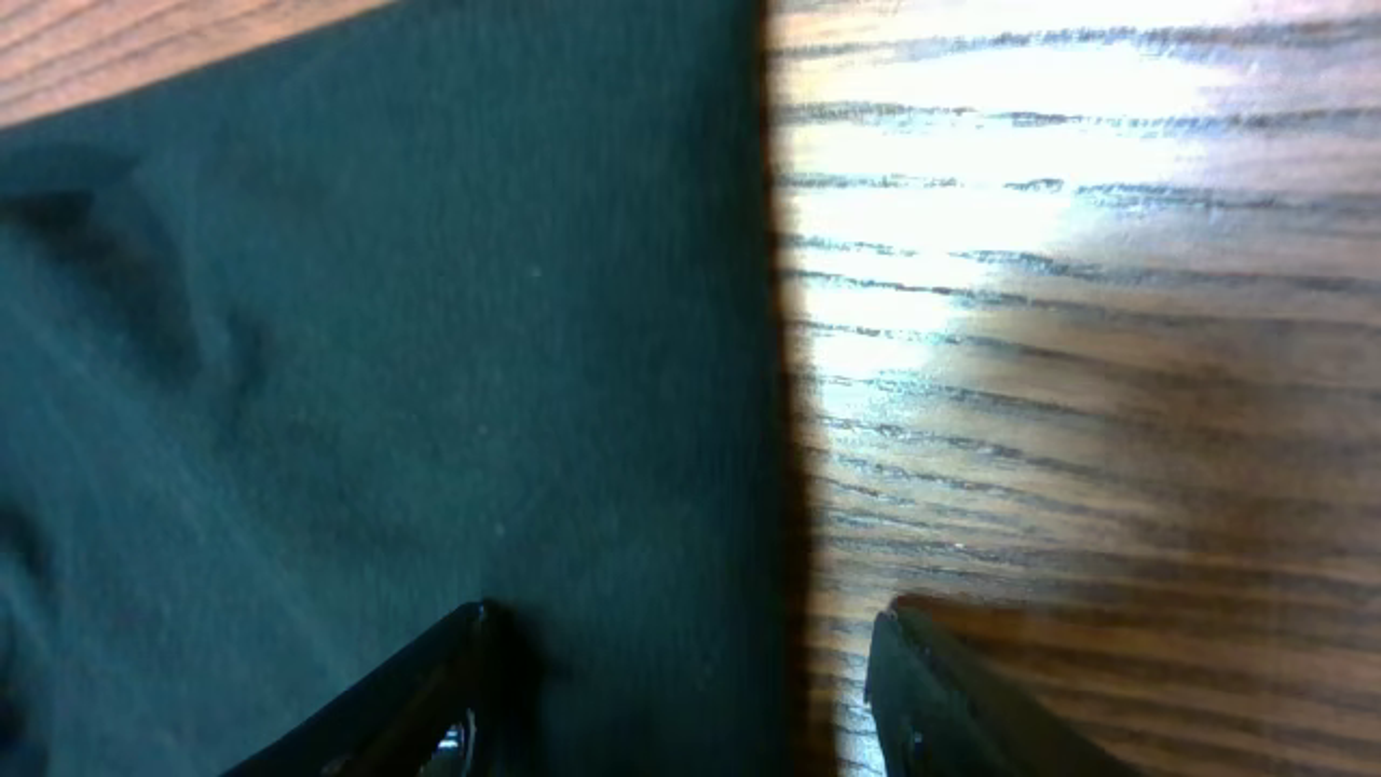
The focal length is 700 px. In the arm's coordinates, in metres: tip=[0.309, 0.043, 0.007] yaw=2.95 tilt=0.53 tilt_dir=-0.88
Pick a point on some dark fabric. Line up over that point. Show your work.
Dark fabric: at (391, 342)
Going straight down, the gripper lands at: (697, 628)
Offset right in the image ≈ -0.057 m
Offset up in the image ≈ 0.040 m
Image right, in the arm's axes = (cos(yaw), sin(yaw)) = (cos(2.95), sin(2.95)) = (-0.982, 0.190)
Image up, in the arm's axes = (-sin(yaw), cos(yaw)) = (-0.190, -0.982)
Move = offset right · image right + offset up · image up = -0.057 · (-0.982, 0.190) + 0.040 · (-0.190, -0.982) = (0.048, -0.050) m
Goal = tip + move = (0.309, 0.043) + (0.048, -0.050) = (0.357, -0.007) m
Distance to move = √(0.048² + (-0.050)²) = 0.069 m
Lined up to begin with (within 0.02 m)? 0.069 ≥ 0.02, so no
